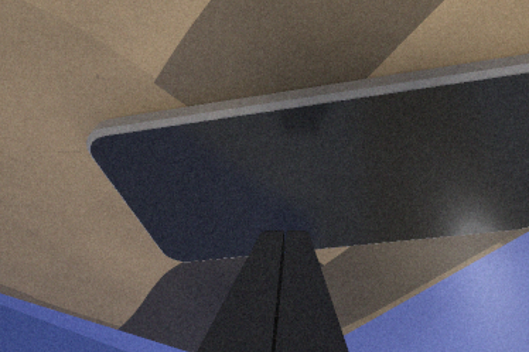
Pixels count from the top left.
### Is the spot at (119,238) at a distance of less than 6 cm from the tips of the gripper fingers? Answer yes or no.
No

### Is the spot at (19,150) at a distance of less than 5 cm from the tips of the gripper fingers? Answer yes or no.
No

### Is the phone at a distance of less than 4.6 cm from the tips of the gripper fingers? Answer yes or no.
Yes

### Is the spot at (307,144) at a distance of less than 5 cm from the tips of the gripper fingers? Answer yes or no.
Yes

